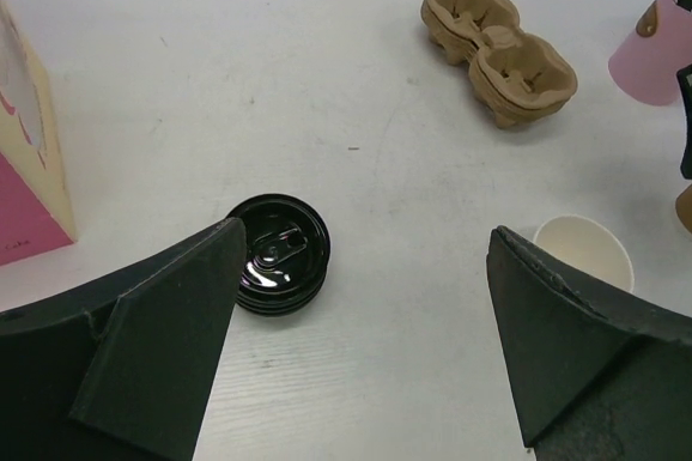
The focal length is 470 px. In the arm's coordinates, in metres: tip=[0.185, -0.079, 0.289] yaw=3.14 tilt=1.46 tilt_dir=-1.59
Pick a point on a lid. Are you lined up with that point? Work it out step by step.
Lid: at (289, 238)
Going straight down, the gripper lands at: (314, 381)
Error right in the image ≈ -0.033 m
Error up in the image ≈ 0.103 m
Image right, in the arm's axes = (cos(yaw), sin(yaw)) = (cos(3.14), sin(3.14)) = (-1.000, 0.002)
Image up, in the arm's axes = (-sin(yaw), cos(yaw)) = (-0.002, -1.000)
Move = error right × image right + error up × image up = -0.033 × (-1.000, 0.002) + 0.103 × (-0.002, -1.000) = (0.033, -0.103) m
Target = tip + move = (0.185, -0.079) + (0.033, -0.103) = (0.218, -0.182) m
Distance to move = √(0.033² + (-0.103)²) = 0.108 m
Lined up (within 0.02 m)? 0.108 ≥ 0.02, so no
